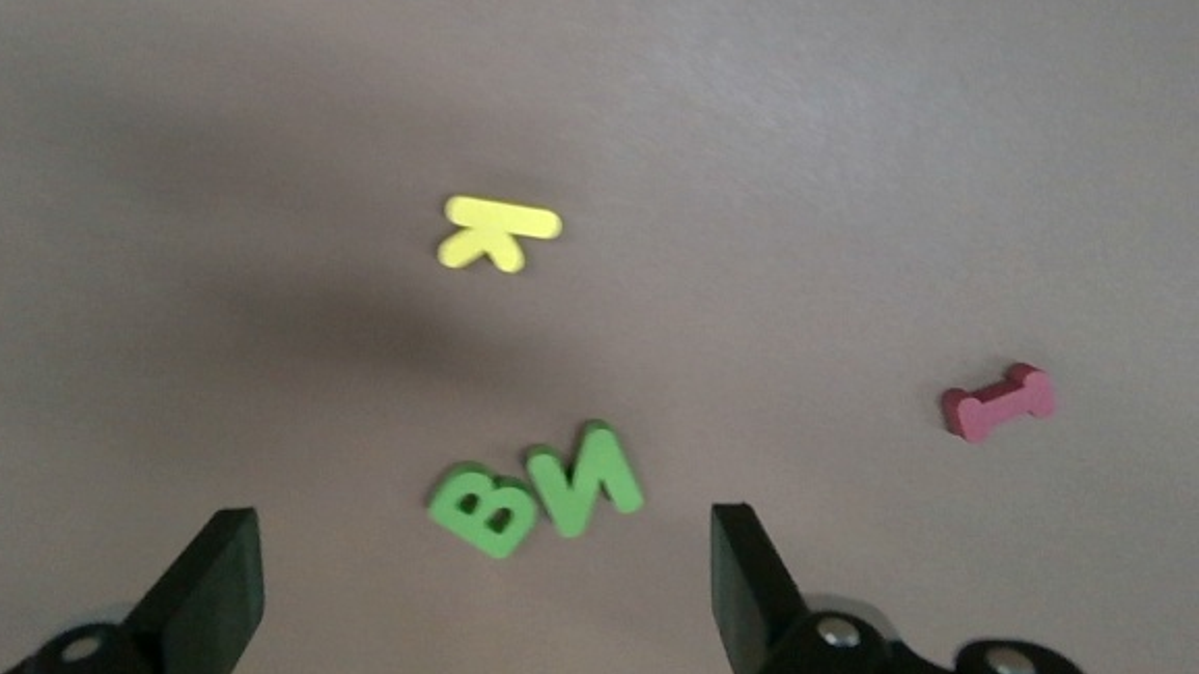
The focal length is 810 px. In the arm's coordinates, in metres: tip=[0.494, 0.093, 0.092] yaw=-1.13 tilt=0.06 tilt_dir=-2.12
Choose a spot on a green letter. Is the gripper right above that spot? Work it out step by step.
Green letter: at (602, 465)
Spot straight below the gripper: (493, 366)
Offset right in the picture ≈ 0.034 m
Offset up in the picture ≈ -0.033 m
Picture right, in the arm's axes = (cos(yaw), sin(yaw)) = (cos(-1.13), sin(-1.13)) = (0.427, -0.904)
Picture up, in the arm's axes = (-sin(yaw), cos(yaw)) = (0.904, 0.427)
Move = offset right × picture right + offset up × picture up = 0.034 × (0.427, -0.904) + (-0.033) × (0.904, 0.427) = (-0.015, -0.045) m
Goal = tip + move = (0.494, 0.093) + (-0.015, -0.045) = (0.479, 0.048) m
Length of the move = √((-0.015)² + (-0.045)²) = 0.047 m
Lined up (within 0.02 m)? 0.047 ≥ 0.02, so no
